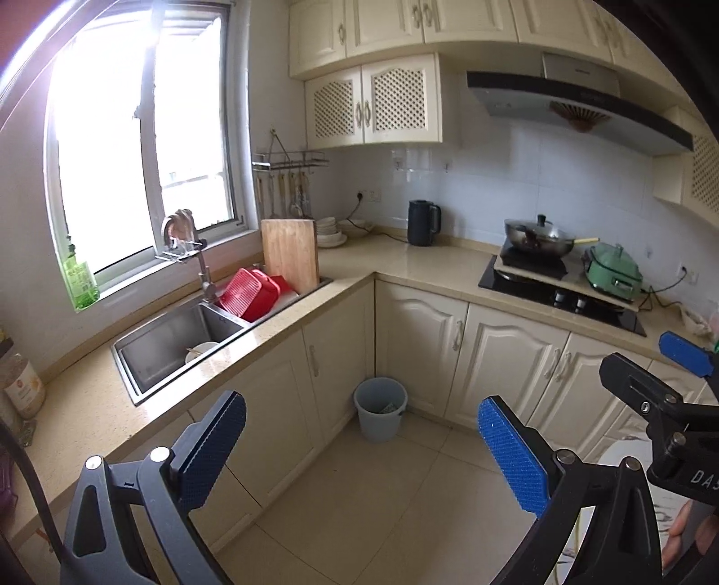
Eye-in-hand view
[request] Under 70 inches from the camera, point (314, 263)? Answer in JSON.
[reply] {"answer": true}
